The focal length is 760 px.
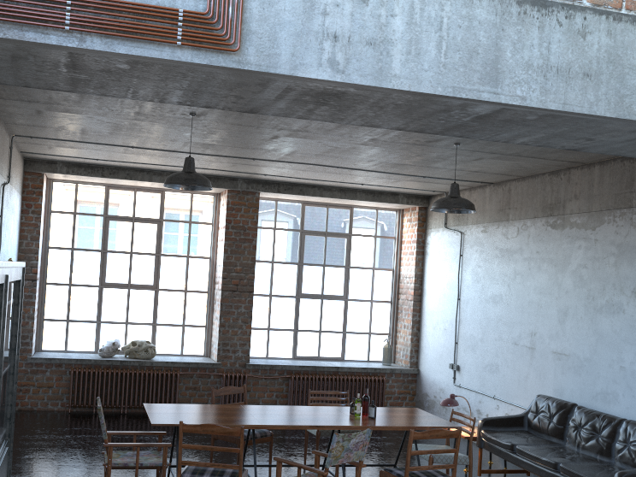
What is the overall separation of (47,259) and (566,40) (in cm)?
984

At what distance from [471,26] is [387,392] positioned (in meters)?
9.56

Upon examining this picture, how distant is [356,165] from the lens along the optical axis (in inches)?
413

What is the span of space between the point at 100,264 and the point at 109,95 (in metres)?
8.16

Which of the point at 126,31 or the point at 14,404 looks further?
the point at 14,404

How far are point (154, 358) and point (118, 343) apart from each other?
25.3 inches

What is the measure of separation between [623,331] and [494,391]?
285 cm

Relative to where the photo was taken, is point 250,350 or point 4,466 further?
point 250,350

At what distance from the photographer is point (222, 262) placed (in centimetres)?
1253

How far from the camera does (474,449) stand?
10.9 m

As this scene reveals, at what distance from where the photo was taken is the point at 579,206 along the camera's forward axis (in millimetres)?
9444

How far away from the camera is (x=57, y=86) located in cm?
480

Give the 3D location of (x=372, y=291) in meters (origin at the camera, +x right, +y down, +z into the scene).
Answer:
(1.00, 0.99, 14.07)

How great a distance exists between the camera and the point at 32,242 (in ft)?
38.2

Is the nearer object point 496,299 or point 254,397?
point 496,299

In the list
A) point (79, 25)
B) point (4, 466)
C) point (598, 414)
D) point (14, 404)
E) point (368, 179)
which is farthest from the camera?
point (368, 179)

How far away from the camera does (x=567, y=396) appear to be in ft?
30.7

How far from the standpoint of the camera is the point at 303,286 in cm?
1371

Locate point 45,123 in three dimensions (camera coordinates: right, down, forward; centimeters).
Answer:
(-312, -132, 861)

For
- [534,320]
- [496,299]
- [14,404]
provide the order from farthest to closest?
[496,299] → [534,320] → [14,404]

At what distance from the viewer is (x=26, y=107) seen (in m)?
7.77

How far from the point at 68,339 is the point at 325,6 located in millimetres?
9658

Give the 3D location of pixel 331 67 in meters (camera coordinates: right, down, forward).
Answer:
(0.07, -0.97, 4.32)
